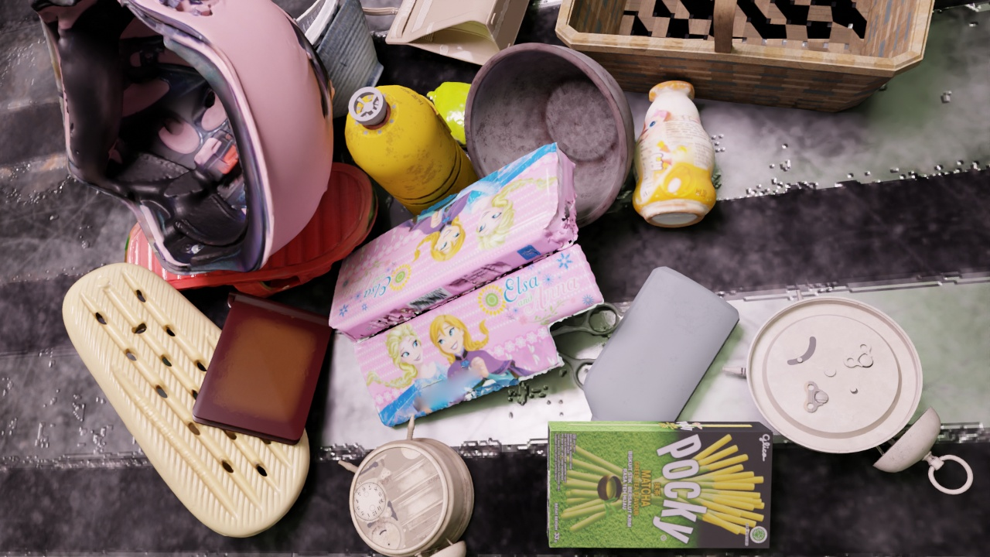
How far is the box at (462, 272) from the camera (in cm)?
53.6
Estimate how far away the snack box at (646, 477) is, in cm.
48.5
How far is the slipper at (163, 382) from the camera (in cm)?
60.4
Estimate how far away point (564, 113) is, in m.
0.53
